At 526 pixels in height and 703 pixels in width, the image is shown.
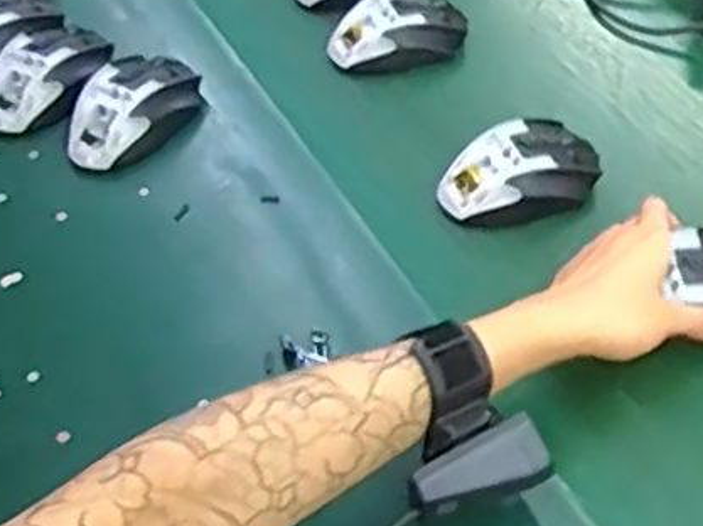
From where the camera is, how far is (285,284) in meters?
0.650

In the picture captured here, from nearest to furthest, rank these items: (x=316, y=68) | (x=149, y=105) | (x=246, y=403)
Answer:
1. (x=246, y=403)
2. (x=149, y=105)
3. (x=316, y=68)

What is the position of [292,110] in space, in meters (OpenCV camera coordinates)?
(-0.049, -0.128, 0.817)

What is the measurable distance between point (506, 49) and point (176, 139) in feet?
0.911

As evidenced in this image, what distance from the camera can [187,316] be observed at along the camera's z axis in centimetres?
64.5

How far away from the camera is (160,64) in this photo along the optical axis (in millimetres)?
764

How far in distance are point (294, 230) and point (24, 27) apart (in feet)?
1.000

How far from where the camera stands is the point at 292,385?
1.503ft

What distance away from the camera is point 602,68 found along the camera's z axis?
77.8 cm

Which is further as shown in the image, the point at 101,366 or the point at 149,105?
the point at 149,105

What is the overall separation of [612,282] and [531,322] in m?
0.055

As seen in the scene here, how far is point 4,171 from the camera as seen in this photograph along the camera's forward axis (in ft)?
2.432

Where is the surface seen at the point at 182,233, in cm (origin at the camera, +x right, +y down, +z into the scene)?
(-11.5, -2.1, 68.6)

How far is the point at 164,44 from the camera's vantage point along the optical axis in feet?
2.811

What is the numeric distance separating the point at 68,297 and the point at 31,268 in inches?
1.39

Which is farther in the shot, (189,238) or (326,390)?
(189,238)

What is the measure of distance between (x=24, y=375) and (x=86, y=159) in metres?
0.180

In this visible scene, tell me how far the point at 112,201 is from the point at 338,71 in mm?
217

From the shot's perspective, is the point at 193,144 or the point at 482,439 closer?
the point at 482,439

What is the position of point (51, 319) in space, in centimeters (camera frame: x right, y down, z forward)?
(-19.2, 3.5, 65.0)

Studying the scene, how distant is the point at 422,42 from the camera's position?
2.578 ft

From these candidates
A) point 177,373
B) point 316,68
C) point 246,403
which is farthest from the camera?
point 316,68

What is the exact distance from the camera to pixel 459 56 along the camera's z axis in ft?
2.636
